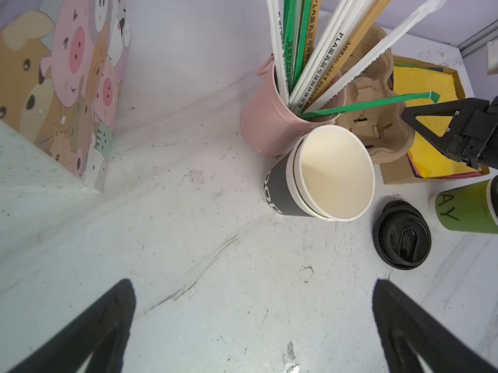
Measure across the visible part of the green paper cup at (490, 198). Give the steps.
True size ≈ 7.9 cm
Edge pixels: (486, 233), (493, 178)
Size in the image = √((493 - 486)² + (233 - 178)²) = 55 px
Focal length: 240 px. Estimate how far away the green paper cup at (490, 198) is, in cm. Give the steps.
Distance from the camera = focal length · true size / size in the image = 240 · 7.9 / 55 = 34.5 cm
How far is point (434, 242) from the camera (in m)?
0.425
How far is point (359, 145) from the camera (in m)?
0.243
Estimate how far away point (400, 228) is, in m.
0.362
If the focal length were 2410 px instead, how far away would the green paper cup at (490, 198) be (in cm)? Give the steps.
Distance from the camera = focal length · true size / size in the image = 2410 · 7.9 / 55 = 346.2 cm
